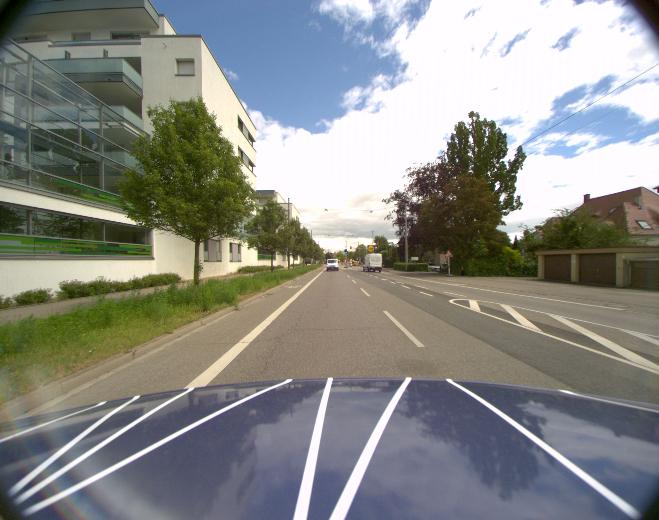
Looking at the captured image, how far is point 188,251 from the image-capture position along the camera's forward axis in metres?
19.5

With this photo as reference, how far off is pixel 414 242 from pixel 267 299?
37816mm

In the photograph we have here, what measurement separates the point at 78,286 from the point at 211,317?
26.0 ft

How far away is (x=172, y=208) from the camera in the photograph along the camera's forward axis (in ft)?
22.7

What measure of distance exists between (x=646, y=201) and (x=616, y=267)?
30852 mm

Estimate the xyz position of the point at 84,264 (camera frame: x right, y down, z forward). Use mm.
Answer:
(-12100, 87, 11344)

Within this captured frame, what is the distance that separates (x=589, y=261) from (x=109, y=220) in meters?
31.1

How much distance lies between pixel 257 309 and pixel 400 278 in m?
20.8

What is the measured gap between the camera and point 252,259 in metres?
34.6

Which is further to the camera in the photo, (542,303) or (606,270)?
(606,270)

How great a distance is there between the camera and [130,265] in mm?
13945

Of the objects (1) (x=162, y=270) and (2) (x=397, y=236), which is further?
(2) (x=397, y=236)

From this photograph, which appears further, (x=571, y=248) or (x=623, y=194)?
(x=623, y=194)

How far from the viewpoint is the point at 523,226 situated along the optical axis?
2627 centimetres

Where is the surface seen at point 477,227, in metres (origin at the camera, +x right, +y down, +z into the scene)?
(17.08, -4.03, 26.89)

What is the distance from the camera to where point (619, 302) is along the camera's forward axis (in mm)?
10428

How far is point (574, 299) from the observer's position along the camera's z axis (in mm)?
11403

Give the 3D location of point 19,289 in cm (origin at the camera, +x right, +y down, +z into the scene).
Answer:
(-1217, 104, 906)

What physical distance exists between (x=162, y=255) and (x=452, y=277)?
1100 inches

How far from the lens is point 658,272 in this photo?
14.6 meters

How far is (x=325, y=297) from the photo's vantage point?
1075 cm

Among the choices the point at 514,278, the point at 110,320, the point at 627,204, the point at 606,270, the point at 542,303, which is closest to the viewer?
the point at 110,320

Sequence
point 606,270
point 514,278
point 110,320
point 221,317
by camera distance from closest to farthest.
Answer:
point 110,320
point 221,317
point 606,270
point 514,278
